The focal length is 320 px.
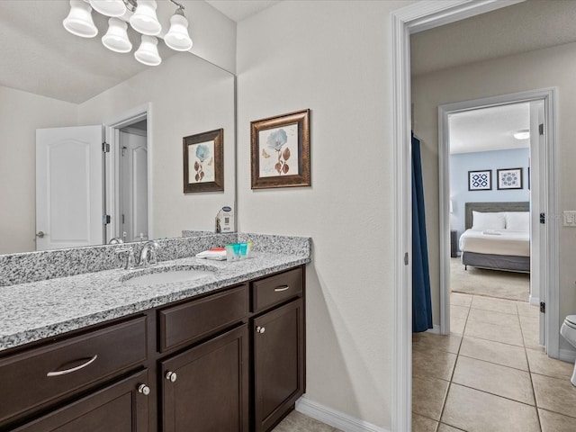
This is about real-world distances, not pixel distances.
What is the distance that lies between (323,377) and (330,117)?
4.85ft

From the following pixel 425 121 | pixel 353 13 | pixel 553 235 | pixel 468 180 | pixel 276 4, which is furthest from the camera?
pixel 468 180

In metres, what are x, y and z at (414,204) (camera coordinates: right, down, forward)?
(1.06, -0.09, 2.65)

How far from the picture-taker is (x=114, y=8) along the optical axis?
4.98ft

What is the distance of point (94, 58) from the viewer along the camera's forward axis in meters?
1.53

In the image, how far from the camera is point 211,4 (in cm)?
203

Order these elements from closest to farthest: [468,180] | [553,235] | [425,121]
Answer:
[553,235] → [425,121] → [468,180]

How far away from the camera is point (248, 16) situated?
7.02ft

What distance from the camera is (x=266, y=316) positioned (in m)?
1.54

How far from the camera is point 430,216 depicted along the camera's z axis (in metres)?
3.06

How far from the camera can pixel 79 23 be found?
1442 mm

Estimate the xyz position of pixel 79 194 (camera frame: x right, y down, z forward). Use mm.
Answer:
(-966, -98, 1466)

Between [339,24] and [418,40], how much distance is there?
1.08 metres

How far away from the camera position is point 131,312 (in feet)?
3.17

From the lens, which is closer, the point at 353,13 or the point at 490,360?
the point at 353,13

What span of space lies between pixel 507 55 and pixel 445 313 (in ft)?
7.63

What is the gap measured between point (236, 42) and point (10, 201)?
168 centimetres

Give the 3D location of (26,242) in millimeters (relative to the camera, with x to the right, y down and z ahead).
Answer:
(-1069, 109, 1293)

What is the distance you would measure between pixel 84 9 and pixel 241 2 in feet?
3.08

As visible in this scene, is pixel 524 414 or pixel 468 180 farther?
pixel 468 180

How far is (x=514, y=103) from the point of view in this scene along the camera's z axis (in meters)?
2.72

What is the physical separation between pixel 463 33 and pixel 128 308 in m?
2.80
